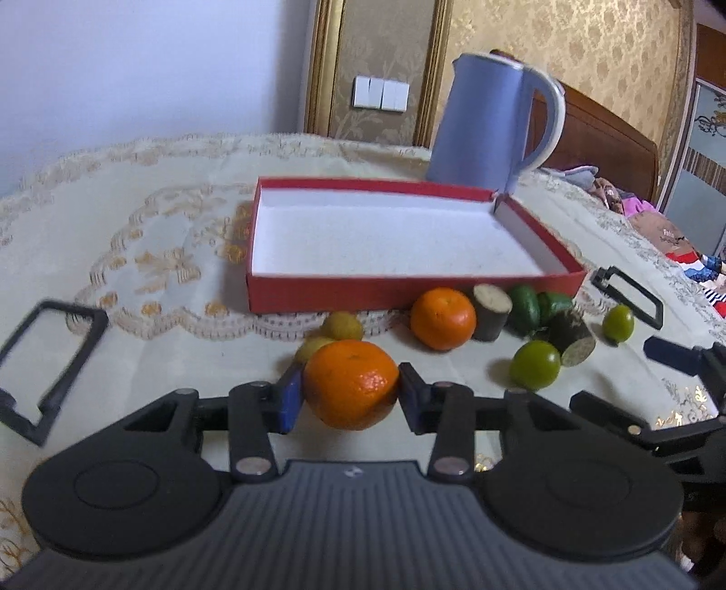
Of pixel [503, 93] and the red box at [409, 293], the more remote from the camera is pixel [503, 93].
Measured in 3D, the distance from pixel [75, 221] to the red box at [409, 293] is 40.2 cm.
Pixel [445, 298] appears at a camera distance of 22.7 cm.
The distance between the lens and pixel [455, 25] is 83.9 cm.
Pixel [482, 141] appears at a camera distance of 44.7 cm.
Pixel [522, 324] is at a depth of 24.5 cm.
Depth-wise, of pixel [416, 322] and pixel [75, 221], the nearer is pixel [416, 322].
